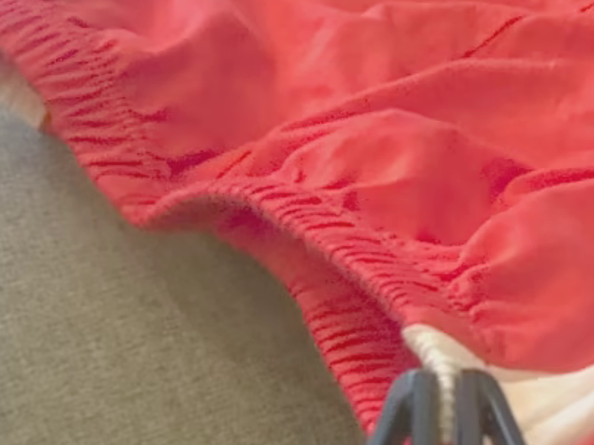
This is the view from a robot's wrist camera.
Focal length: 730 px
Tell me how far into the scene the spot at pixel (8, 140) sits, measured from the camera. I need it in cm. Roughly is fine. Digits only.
22
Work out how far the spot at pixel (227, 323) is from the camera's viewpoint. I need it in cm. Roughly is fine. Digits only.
19
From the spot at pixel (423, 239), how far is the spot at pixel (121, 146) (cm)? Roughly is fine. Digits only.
8
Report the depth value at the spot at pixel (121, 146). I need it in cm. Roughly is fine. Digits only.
19
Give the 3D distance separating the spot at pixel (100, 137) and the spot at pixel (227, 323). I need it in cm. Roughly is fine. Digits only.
5
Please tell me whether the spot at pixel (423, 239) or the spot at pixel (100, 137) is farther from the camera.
spot at pixel (100, 137)
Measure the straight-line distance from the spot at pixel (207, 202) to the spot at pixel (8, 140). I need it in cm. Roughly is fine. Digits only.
8
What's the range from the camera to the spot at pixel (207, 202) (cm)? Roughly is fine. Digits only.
17
